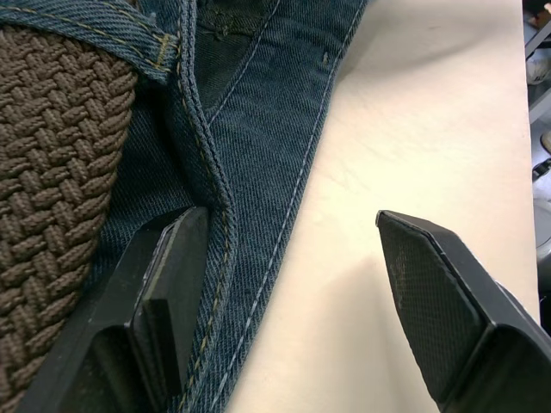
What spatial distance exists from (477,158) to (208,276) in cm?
12.9

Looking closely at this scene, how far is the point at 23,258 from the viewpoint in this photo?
0.060m

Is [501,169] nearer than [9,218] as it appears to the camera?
No

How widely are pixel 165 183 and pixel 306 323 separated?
0.184 ft

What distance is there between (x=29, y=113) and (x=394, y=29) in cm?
19.0

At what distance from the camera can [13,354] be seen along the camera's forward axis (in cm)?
5.6

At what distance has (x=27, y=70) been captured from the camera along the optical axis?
0.072 m

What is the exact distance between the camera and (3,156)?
0.064 metres

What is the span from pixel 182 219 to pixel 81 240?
20mm

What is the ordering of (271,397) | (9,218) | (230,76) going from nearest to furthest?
(9,218) < (271,397) < (230,76)

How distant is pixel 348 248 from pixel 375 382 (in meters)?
0.040

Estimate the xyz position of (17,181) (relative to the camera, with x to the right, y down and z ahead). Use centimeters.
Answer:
(-4.9, -0.4, 6.3)

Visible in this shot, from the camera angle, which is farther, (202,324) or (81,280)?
(202,324)

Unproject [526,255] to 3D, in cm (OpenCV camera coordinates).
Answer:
(9.3, 1.9, 12.2)

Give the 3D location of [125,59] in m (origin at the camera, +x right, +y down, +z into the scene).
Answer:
(-0.036, -0.034, 0.079)

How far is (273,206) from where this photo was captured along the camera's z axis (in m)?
0.109

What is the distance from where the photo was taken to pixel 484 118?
0.166 metres

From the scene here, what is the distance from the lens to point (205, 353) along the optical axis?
0.084 metres

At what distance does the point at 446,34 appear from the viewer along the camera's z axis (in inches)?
7.94

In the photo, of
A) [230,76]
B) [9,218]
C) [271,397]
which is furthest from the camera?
[230,76]

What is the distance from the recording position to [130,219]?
8.4cm

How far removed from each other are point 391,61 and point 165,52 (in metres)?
0.130

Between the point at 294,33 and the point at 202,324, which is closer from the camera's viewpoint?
the point at 202,324
